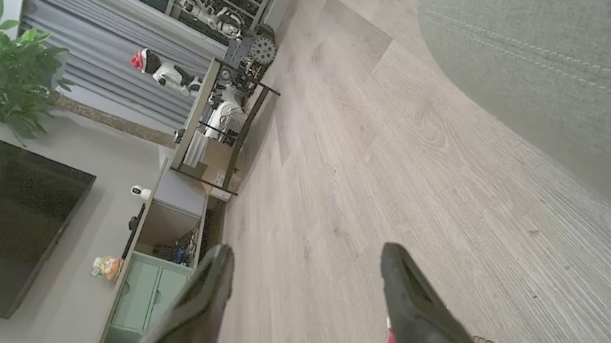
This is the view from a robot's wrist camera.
Operator: i need the depth for point (414, 282)
No need to be exact. Spell it out.
Robot: Ten centimetres.
Operator: Tell me the distance between the camera and point (444, 178). No need to be exact. Spell it out.
Robot: Seventy-nine centimetres.
Operator: Where along the depth axis is point (176, 209), counting from the camera? No need to be exact. Spell it out.
Robot: Two hundred thirty-three centimetres.
Operator: How far does point (491, 309) lie from the point of view of this shot? No need to be exact. Spell it out.
Robot: Fifty-seven centimetres.
